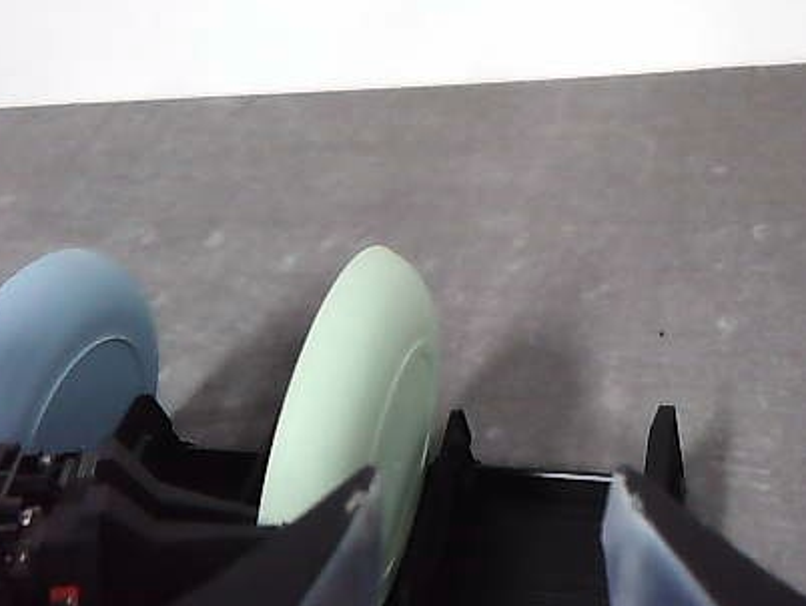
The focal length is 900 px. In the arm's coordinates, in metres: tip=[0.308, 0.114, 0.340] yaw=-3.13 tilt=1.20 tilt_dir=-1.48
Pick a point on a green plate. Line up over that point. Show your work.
Green plate: pixel (357, 408)
Going straight down, the gripper lands: below the image
Offset right in the image ≈ -0.080 m
Offset up in the image ≈ 0.152 m
Image right, in the arm's axes = (cos(yaw), sin(yaw)) = (cos(-3.13), sin(-3.13)) = (-1.000, -0.012)
Image up, in the arm's axes = (-sin(yaw), cos(yaw)) = (0.012, -1.000)
Move = offset right · image right + offset up · image up = -0.080 · (-1.000, -0.012) + 0.152 · (0.012, -1.000) = (0.082, -0.151) m
Target = tip + move = (0.308, 0.114) + (0.082, -0.151) = (0.390, -0.037) m
Length of the move = √(0.082² + (-0.151)²) = 0.172 m
Already lined up (within 0.02 m)? 0.172 ≥ 0.02, so no
